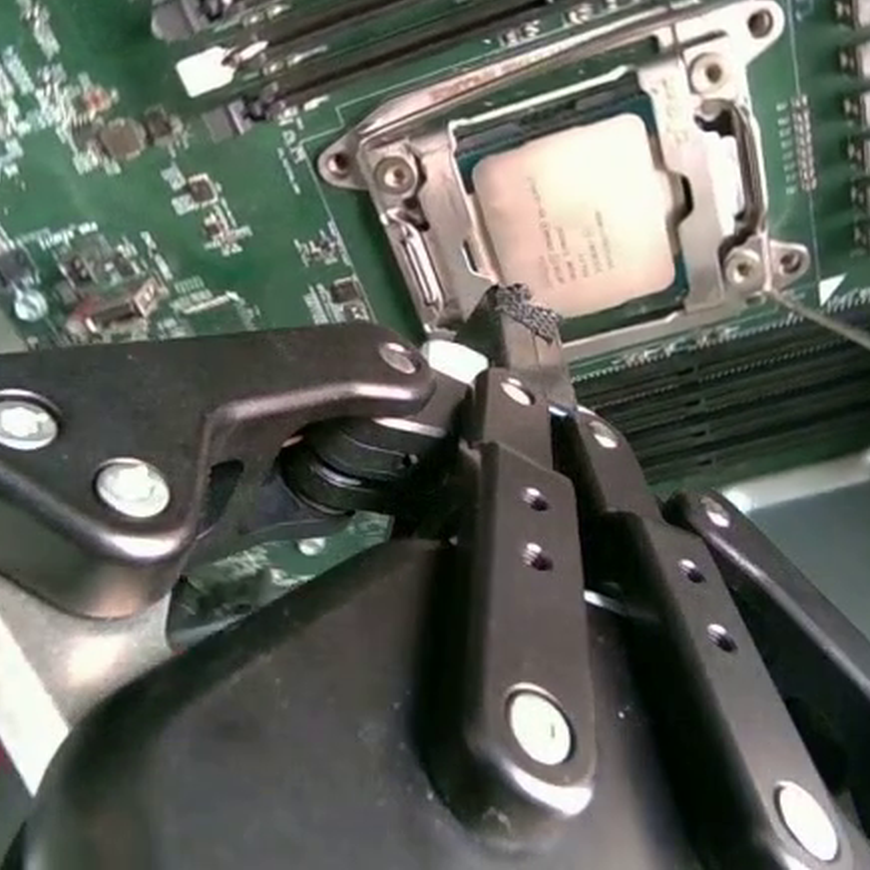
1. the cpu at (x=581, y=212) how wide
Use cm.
4.1 centimeters.
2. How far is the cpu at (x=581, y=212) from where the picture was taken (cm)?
17.6 centimeters.
